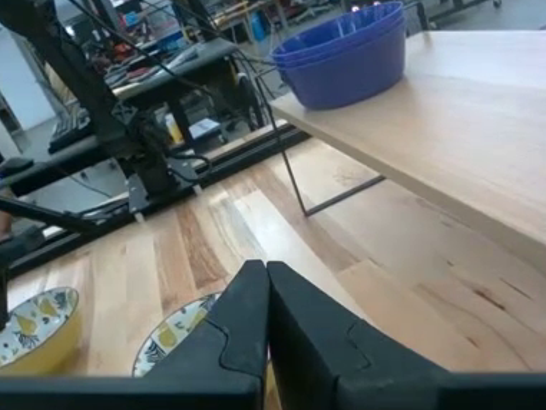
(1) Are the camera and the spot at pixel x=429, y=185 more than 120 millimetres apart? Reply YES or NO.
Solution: YES
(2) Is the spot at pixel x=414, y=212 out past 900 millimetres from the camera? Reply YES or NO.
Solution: NO
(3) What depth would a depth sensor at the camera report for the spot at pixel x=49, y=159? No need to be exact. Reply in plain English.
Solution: The depth at the spot at pixel x=49, y=159 is 1179 millimetres.
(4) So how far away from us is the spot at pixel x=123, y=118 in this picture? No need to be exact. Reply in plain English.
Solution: The depth at the spot at pixel x=123, y=118 is 696 millimetres.
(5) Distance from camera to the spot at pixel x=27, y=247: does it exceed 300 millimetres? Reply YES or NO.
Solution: YES
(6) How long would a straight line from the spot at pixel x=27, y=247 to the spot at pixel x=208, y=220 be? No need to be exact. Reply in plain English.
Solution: The distance separating the spot at pixel x=27, y=247 and the spot at pixel x=208, y=220 is roughly 259 millimetres.
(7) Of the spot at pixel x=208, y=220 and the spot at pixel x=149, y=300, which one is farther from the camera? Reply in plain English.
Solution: Between the spot at pixel x=208, y=220 and the spot at pixel x=149, y=300, the one that lies farther from the camera is the spot at pixel x=208, y=220.
